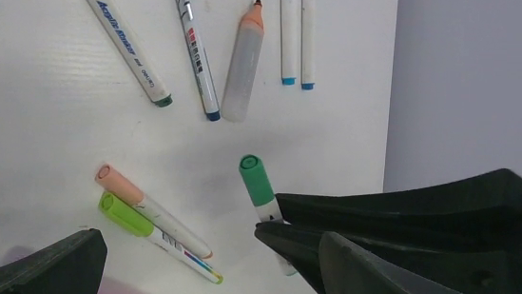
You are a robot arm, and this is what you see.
**What is the projected distance from the fingertips to the blue-ended pen near (189, 22) along the approach direction?**
About 0.167 metres along the axis.

**Should the hand be moved left or right to match up with the blue-ended pen near (189, 22)?**
The answer is left.

